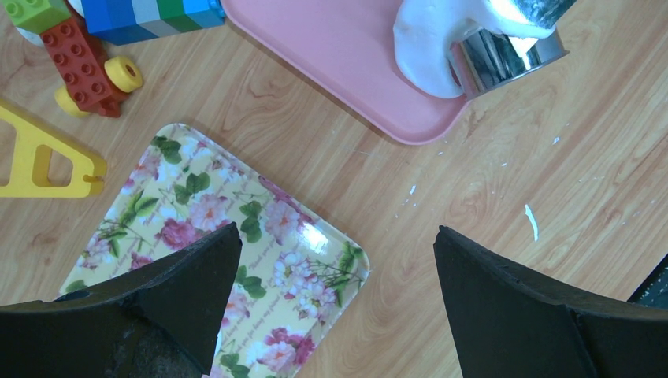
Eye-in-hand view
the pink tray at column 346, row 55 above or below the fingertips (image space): above
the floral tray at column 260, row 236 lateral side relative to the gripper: left
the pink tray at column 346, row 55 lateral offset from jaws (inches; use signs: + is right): +0.2
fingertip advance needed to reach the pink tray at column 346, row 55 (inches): 7.2
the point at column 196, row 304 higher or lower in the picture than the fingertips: lower
